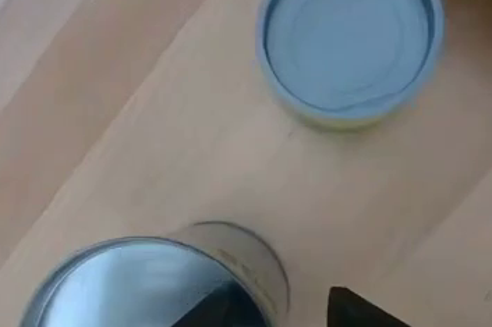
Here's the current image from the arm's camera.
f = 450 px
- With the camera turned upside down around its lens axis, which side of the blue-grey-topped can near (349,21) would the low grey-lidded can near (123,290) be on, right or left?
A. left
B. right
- B
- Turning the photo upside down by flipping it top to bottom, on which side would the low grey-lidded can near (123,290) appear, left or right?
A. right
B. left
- B
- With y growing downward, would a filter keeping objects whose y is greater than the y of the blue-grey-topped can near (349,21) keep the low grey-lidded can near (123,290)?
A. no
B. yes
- B
